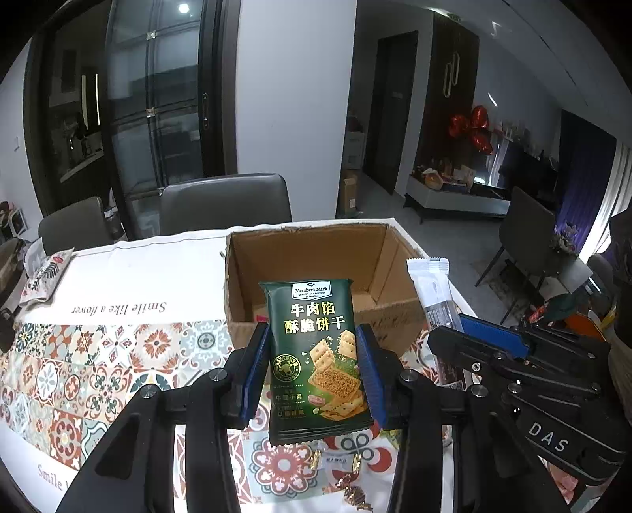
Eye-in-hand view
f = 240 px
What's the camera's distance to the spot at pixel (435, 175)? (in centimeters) 197.3cm.
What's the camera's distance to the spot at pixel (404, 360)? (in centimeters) 33.9cm.
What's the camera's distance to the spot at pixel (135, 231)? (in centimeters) 133.8cm.
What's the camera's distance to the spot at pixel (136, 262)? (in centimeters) 47.0cm.
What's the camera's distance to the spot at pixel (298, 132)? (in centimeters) 114.6cm.
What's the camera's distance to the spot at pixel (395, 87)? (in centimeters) 219.8cm.
